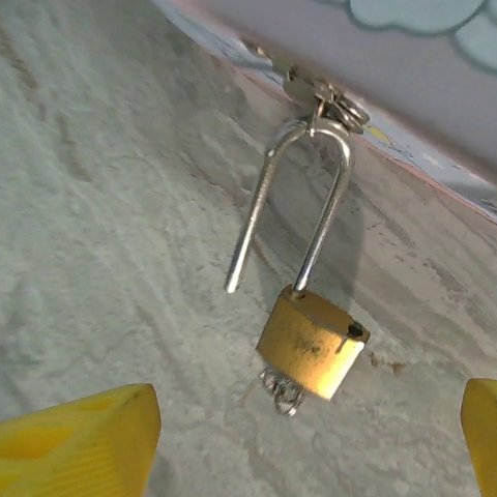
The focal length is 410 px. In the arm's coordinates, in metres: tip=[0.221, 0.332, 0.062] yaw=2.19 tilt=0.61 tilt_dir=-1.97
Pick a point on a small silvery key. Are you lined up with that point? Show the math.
Small silvery key: at (284, 392)
Spot straight below the gripper: (344, 372)
Gap right in the image ~ -0.026 m
Gap up in the image ~ -0.012 m
Image right, in the arm's axes = (cos(yaw), sin(yaw)) = (cos(2.19), sin(2.19)) = (-0.580, 0.814)
Image up, in the arm's axes = (-sin(yaw), cos(yaw)) = (-0.814, -0.580)
Move = gap right * image right + gap up * image up = -0.026 * (-0.580, 0.814) + (-0.012) * (-0.814, -0.580) = (0.025, -0.014) m
Goal = tip + move = (0.221, 0.332) + (0.025, -0.014) = (0.246, 0.318) m
Distance to move = sqrt(0.025**2 + (-0.014)**2) = 0.029 m
Lined up (within 0.02 m)? 0.029 >= 0.02, so no
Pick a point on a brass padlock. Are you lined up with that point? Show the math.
Brass padlock: at (312, 342)
Spot straight below the gripper: (344, 372)
Gap right in the image ~ -0.008 m
Gap up in the image ~ 0.009 m
Image right, in the arm's axes = (cos(yaw), sin(yaw)) = (cos(2.19), sin(2.19)) = (-0.580, 0.814)
Image up, in the arm's axes = (-sin(yaw), cos(yaw)) = (-0.814, -0.580)
Move = gap right * image right + gap up * image up = -0.008 * (-0.580, 0.814) + 0.009 * (-0.814, -0.580) = (-0.003, -0.012) m
Goal = tip + move = (0.221, 0.332) + (-0.003, -0.012) = (0.218, 0.320) m
Distance to move = sqrt((-0.003)**2 + (-0.012)**2) = 0.012 m
Lined up (within 0.02 m)? 0.012 < 0.02, so yes
